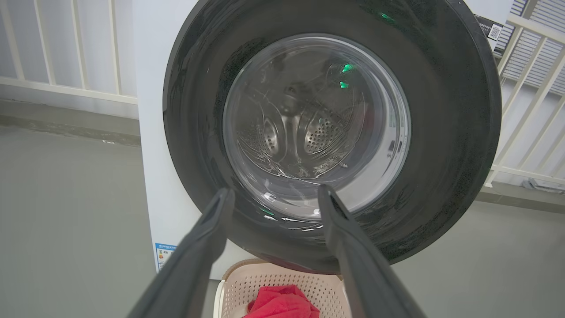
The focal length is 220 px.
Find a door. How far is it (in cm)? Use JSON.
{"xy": [442, 132], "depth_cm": 26.4}
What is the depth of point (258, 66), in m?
0.330
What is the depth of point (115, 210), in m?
0.624
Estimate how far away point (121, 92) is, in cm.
95.2
